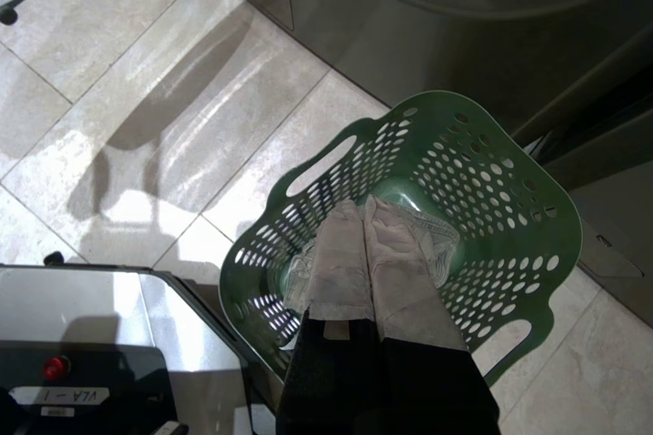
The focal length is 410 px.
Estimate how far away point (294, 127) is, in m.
0.774
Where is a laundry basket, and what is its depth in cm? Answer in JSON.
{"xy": [434, 158], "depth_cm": 55.0}
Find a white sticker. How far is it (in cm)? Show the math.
Location: (27, 394)
Opposite edges: (11, 395), (108, 395)
Size in pixels = 108 - 11 = 97 px
True size: about 12.0 cm
Depth = focal length * true size / size in pixels = 410 * 12.0 / 97 = 50.7 cm
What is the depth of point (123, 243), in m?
0.767
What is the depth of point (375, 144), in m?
0.520
